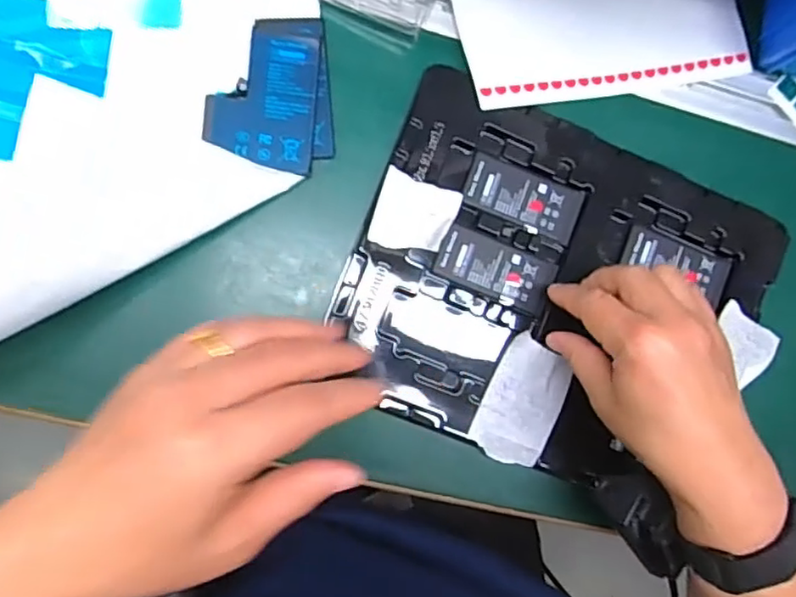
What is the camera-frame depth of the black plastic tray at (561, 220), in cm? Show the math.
Opposite edges: (393, 149), (756, 318)
True span across the line of sight ≈ 26.5 cm
Span in the image = √((756 − 393)² + (318 − 149)²) = 400 px
Focal length ≈ 630 px
Distance = focal length × true span / span in the image = 630 × 26.5 / 400 = 41.7 cm
